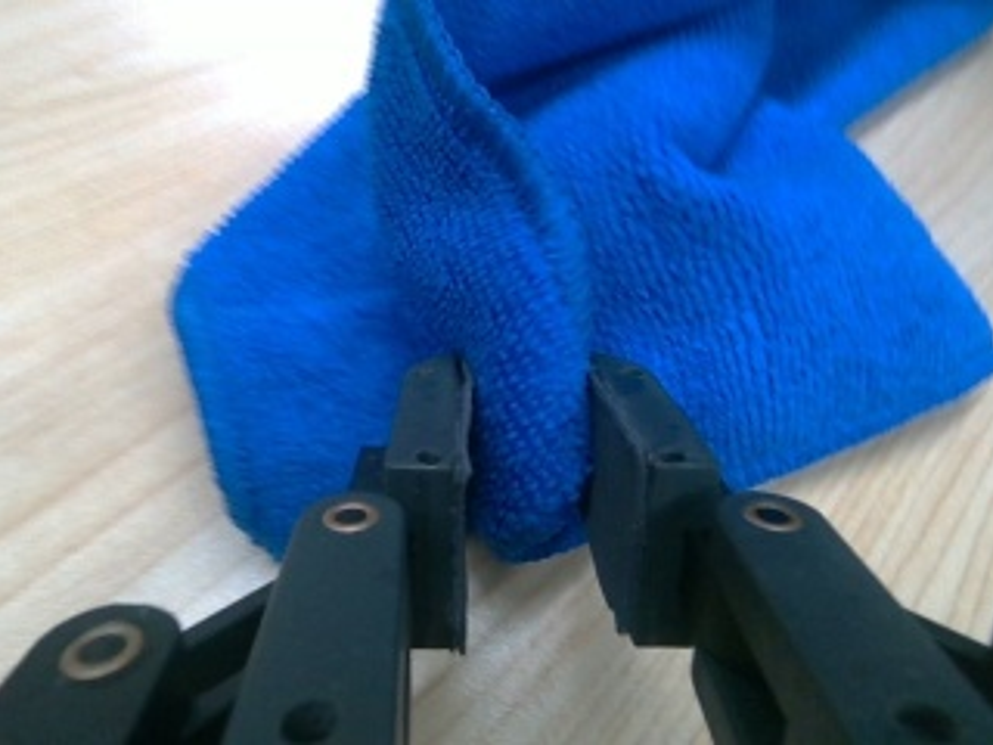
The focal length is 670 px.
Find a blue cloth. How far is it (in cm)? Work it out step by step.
Location: (588, 187)
Edges: (181, 280), (960, 280)
Apparent size = 960 - 181 = 779 px
Physical size ≈ 13.8 cm
Depth = focal length * physical size / apparent size = 670 * 13.8 / 779 = 11.9 cm
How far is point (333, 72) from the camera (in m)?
0.175
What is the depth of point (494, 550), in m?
0.103
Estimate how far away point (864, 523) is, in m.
0.119
